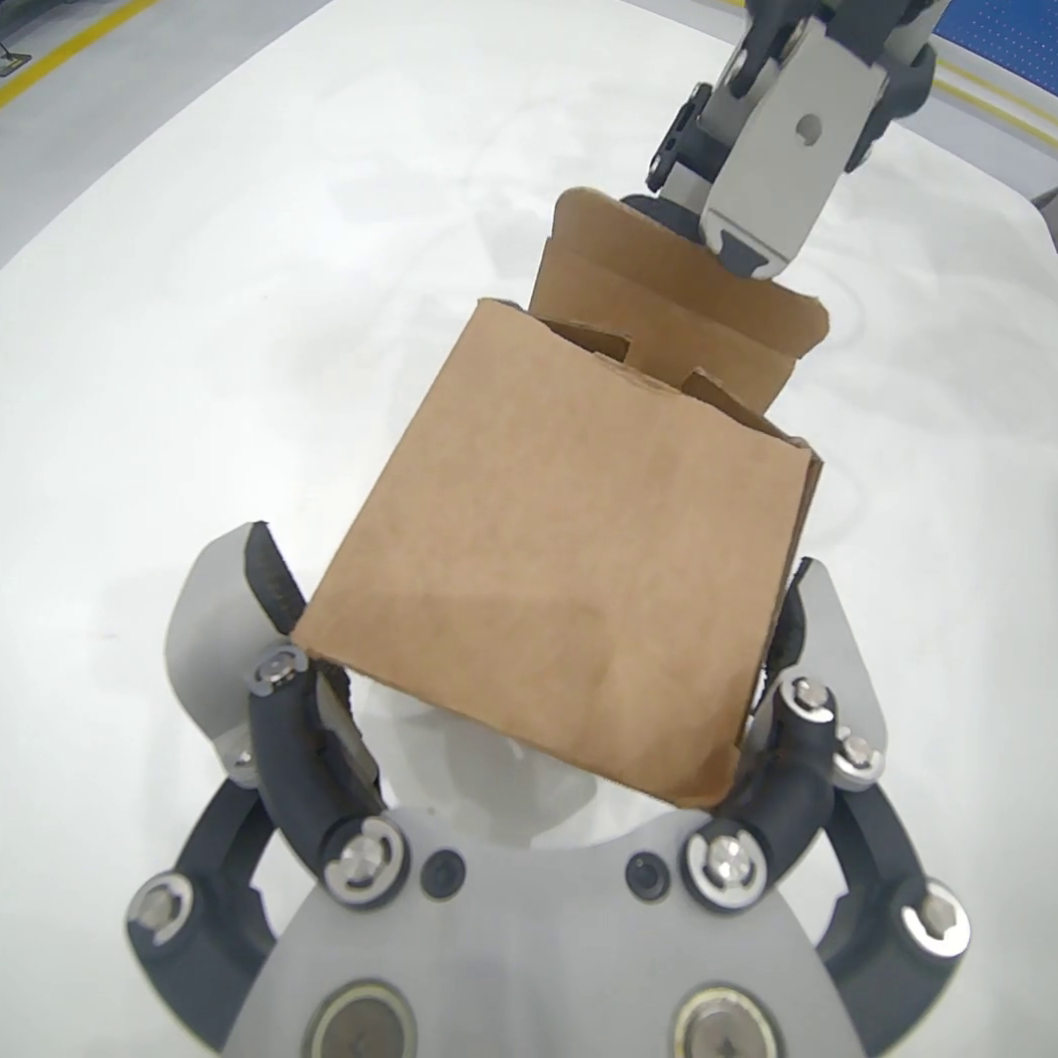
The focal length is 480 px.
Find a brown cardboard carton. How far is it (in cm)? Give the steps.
Pixel: (567, 556)
Opposite edges: (389, 462), (771, 623)
Apparent size = √((771 - 389)² + (623 - 462)²) = 415 px
True size ≈ 8.2 cm
Depth = focal length × true size / apparent size = 480 × 8.2 / 415 = 9.5 cm
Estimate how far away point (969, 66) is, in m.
1.920
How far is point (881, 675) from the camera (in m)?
0.187
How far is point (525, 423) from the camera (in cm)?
10.0
